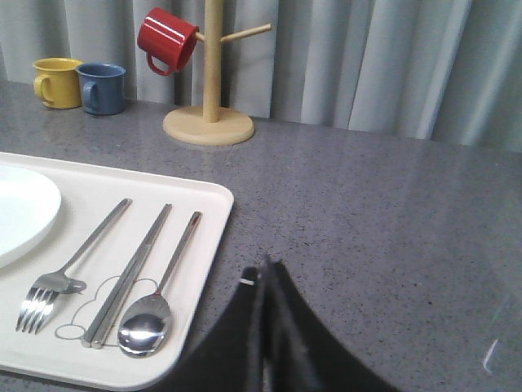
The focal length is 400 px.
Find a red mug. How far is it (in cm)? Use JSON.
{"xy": [167, 37], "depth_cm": 56.9}
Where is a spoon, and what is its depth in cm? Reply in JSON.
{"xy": [145, 326], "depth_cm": 29.9}
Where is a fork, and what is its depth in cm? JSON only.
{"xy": [38, 302], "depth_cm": 31.1}
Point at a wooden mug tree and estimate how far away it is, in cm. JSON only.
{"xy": [209, 124], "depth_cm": 64.1}
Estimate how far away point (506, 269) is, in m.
0.412
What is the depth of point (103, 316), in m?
0.310
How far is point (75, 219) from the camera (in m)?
0.415
